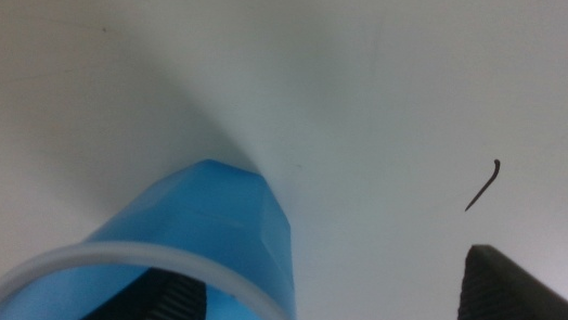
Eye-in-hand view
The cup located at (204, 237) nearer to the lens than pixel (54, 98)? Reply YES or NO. YES
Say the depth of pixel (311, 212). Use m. about 0.176 m
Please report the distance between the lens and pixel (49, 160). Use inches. about 7.0 in
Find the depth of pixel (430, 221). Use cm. about 17.4 cm
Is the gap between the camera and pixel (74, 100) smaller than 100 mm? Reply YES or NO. NO
